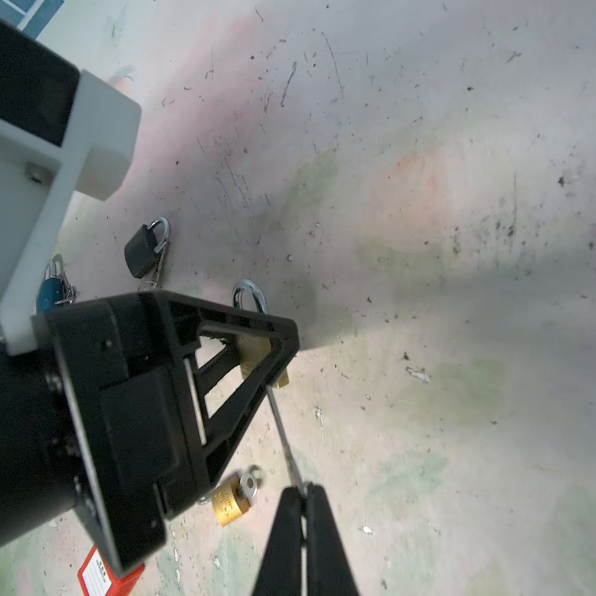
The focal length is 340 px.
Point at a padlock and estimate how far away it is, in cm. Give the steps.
Position in the image: (144, 247)
Edge pixels: (128, 268), (168, 223)
Apparent span = √((168 − 128)² + (268 − 223)²) = 60 px
Real span ≈ 4.9 cm
Depth = focal length × real span / apparent span = 340 × 4.9 / 60 = 27.8 cm
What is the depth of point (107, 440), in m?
0.079
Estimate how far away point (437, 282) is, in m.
0.164
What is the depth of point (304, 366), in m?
0.198
